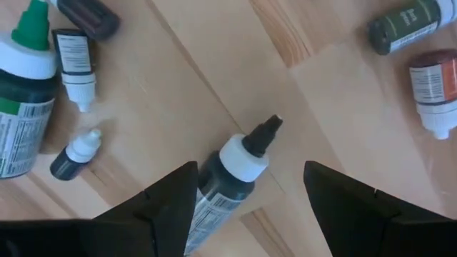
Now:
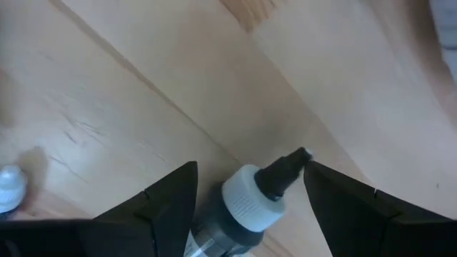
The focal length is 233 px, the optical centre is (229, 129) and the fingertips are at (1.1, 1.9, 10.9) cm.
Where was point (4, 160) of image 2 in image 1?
[92, 125]
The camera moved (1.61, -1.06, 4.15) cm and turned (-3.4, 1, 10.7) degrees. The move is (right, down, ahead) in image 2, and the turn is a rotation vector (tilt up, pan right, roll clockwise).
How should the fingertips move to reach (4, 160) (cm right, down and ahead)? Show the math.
Match in image 1: (92, 125)
Lens distortion: small
With the camera's turn undone = (92, 125) rotated by (3.4, -1, -10.7) degrees = (87, 137)
Shift in x = 87 - 4 = 83 px
Pixels from centre = 87 - 229 = -142 px
Depth = (focal length * move right - pixels from centre * move ahead) / shift = (233 * 1.61 - (-142) * 4.15) / 83 = (375.13 - (-589.3)) / 83 = 964.43 / 83 = 11.6 cm
Right of the camera = (x - centre x) * depth / focal length = (4 - 229) * 11.6 / 233 = -11.2 cm
Down from the camera = (y - centre y) * depth / focal length = (160 - 129) * 11.6 / 233 = 1.5 cm
From the fingertips = (right, down, depth) - fingertips = (-11.2, 1.5, 11.6) - (1.1, 1.9, 10.9) = (-12.3, -0.4, 0.7) cm
Is that point where the fingertips would close? no
